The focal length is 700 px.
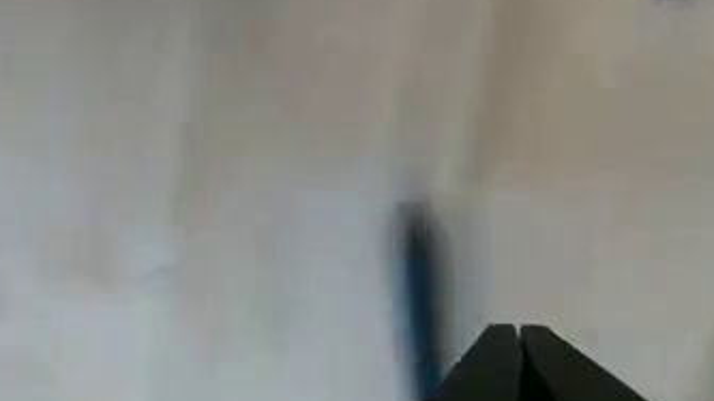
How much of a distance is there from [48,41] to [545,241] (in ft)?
0.40

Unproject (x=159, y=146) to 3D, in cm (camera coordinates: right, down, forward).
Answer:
(-4.4, -1.2, 17.0)

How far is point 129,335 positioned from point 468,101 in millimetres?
105

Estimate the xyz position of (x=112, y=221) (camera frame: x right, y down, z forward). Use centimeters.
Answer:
(-5.7, 0.6, 17.7)

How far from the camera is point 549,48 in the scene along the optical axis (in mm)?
148

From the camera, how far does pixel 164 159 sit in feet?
0.56

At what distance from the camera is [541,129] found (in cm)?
15.3

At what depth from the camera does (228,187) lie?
170mm

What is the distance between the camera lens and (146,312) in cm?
18.3

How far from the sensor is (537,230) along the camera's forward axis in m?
0.16

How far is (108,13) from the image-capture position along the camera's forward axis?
163 mm

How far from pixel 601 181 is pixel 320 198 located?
0.07 m

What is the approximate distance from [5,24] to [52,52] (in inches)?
0.44

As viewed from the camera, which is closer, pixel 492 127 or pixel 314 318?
pixel 492 127

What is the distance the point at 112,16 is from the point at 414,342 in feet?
0.33

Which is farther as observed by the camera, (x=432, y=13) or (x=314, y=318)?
(x=314, y=318)

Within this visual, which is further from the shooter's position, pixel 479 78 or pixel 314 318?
pixel 314 318

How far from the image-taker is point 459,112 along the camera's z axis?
0.16 metres

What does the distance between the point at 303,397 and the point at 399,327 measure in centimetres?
3.3

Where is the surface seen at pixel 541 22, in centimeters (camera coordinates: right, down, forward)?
(4.0, -3.8, 14.7)

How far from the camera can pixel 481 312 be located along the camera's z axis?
0.17 m
